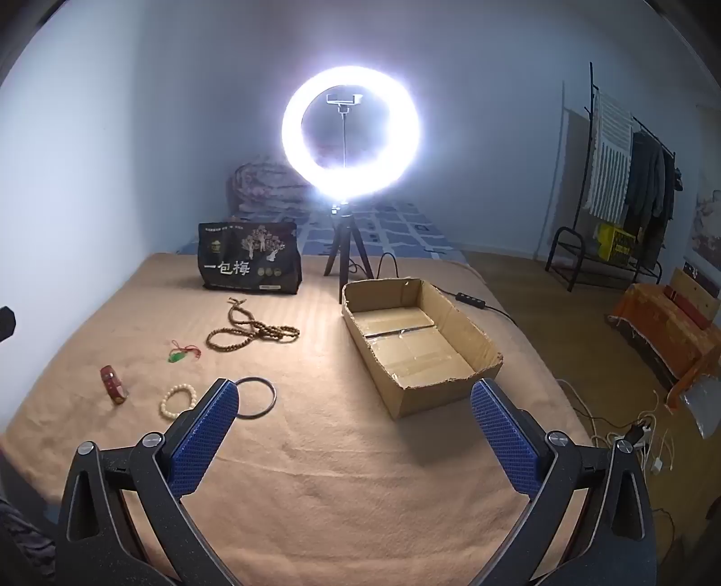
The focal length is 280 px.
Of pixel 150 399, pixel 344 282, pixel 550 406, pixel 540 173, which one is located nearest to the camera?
pixel 150 399

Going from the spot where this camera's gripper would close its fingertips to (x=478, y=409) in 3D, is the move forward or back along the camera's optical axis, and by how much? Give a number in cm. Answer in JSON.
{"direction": "back", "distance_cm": 3.2}

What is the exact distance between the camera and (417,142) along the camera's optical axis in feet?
1.436

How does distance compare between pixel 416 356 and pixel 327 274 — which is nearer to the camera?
pixel 416 356

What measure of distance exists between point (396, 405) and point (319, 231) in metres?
0.811

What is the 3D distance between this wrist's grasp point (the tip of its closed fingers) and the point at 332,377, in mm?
267

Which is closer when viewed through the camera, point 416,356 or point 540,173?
point 416,356

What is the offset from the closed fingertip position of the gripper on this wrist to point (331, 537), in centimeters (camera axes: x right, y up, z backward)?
(-2.3, -19.0, -6.3)

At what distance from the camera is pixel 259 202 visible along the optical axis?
123.0 centimetres

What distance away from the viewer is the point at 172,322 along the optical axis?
0.454 metres

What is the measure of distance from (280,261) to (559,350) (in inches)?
45.71

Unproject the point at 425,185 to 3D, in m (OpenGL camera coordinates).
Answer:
(0.464, 0.753, -1.687)

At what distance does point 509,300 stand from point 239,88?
5.979 ft

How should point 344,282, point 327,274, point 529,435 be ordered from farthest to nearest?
1. point 327,274
2. point 344,282
3. point 529,435

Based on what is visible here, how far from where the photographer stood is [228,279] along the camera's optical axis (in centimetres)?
56.5

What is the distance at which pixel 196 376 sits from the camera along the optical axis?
13.98 inches

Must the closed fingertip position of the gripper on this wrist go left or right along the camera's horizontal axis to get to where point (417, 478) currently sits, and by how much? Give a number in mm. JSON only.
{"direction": "right", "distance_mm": 67}

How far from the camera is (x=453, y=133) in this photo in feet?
4.896

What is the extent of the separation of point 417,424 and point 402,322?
0.216 meters

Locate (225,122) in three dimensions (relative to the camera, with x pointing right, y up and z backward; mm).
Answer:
(-610, 834, -1005)

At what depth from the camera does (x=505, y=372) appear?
0.400 meters

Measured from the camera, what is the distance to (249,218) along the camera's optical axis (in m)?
1.171

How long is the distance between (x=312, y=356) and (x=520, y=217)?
6.617 ft

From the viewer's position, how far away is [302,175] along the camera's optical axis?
506 mm

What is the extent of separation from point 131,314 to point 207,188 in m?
0.745

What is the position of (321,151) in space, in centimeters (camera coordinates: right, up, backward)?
(-6.4, 28.8, -48.1)

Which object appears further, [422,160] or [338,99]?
[422,160]
